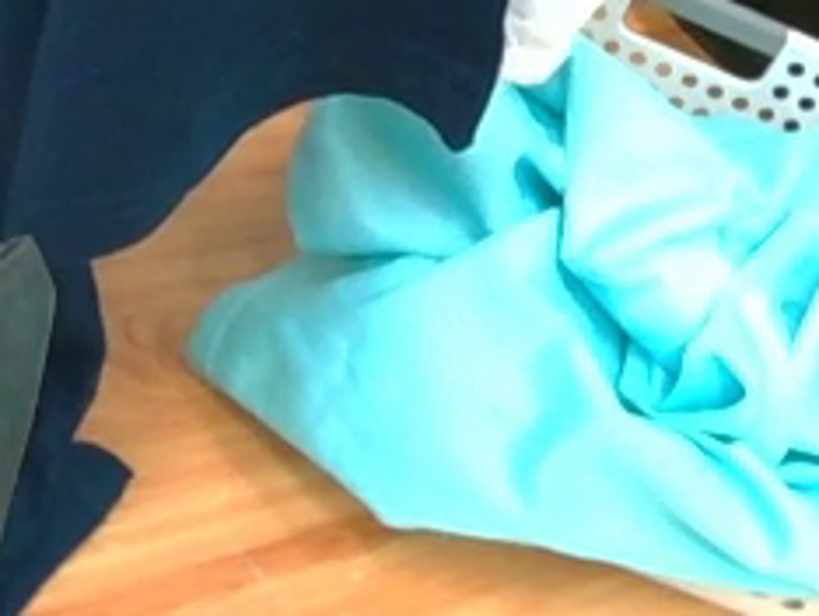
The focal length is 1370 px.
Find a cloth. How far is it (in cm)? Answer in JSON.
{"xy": [544, 337], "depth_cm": 46.2}
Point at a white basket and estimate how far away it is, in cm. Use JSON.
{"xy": [810, 85], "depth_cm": 69.5}
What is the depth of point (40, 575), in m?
0.447
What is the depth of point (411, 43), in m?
0.316
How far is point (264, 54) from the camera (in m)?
0.311
